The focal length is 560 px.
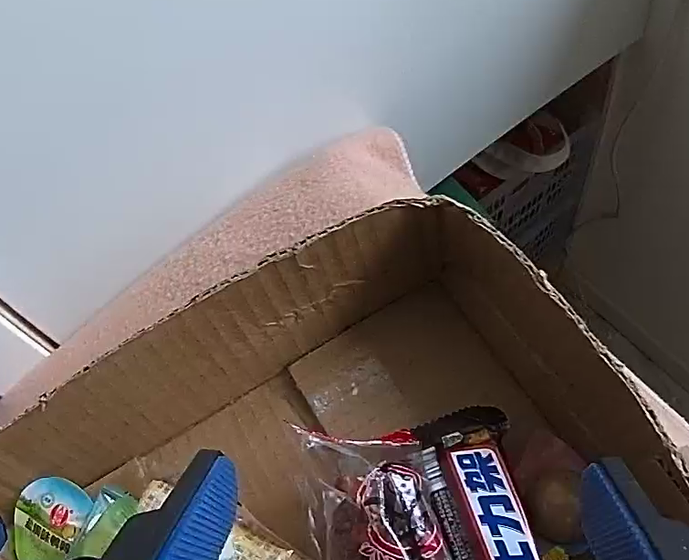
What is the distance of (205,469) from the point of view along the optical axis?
4.12 inches

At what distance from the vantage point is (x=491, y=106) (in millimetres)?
431

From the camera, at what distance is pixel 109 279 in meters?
0.290

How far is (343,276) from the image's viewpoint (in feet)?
0.732

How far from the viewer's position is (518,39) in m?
0.393

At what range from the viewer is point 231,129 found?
28.5cm

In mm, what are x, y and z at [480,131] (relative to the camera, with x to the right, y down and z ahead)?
(110, -124, 446)

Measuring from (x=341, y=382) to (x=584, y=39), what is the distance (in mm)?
410

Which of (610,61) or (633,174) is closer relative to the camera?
(610,61)

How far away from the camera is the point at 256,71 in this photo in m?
0.270

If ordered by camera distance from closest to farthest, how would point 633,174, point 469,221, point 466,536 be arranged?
point 466,536
point 469,221
point 633,174

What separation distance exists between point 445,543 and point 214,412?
11.6cm

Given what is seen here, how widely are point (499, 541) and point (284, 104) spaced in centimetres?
23.9

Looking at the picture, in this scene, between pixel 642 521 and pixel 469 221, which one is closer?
pixel 642 521

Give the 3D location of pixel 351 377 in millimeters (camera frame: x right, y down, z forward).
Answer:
(3, 41, 233)

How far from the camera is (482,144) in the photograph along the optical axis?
46.2 cm

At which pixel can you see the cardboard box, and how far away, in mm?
[364,323], 245 mm

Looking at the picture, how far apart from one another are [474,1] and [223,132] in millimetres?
189
